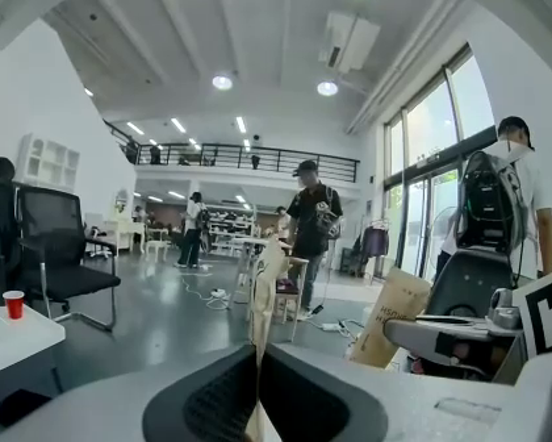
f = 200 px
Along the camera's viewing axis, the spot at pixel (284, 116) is 245.5 in out.
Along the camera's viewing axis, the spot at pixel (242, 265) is 75.6 in out.
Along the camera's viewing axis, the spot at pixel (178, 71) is 211.9 in out.
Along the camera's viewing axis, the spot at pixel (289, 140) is 252.4 in out.
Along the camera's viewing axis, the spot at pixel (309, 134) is 250.7 in out.
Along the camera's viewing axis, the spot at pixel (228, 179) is 233.4 in out.
